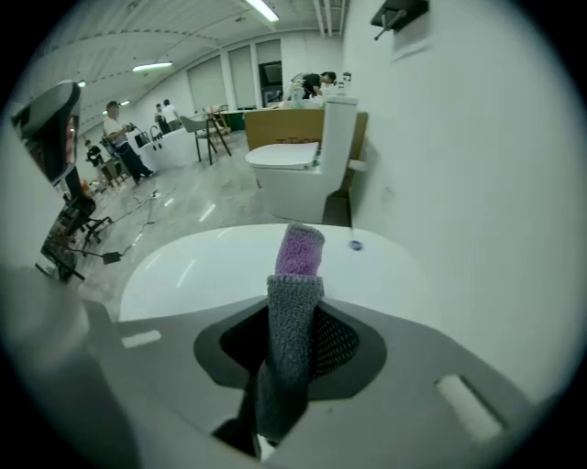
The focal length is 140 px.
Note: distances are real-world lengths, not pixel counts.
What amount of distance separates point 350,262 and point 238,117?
4.870 metres

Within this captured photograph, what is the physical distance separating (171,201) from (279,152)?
1331mm

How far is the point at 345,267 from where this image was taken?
182 millimetres

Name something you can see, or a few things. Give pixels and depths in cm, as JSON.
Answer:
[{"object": "lid", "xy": [283, 157], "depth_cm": 72.4}, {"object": "cloth", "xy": [295, 303], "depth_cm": 7.8}]

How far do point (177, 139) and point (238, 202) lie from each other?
2031 millimetres

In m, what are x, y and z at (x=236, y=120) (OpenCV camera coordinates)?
(-1.702, -3.209, 3.382)

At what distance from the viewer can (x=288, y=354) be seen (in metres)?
0.072

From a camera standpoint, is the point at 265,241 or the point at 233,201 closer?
the point at 265,241

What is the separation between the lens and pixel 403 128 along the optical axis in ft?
1.031

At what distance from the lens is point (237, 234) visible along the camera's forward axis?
0.917ft

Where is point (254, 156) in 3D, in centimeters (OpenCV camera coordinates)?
(-23.1, -42.8, 76.7)

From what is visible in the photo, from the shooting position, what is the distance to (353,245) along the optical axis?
0.208 metres

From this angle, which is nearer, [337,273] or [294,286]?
[294,286]

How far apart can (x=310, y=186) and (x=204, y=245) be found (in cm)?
59.5

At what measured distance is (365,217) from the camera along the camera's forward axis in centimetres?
63.0

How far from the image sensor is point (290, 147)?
2.787 feet

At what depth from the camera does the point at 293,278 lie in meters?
0.080

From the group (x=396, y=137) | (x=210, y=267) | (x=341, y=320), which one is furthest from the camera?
(x=396, y=137)
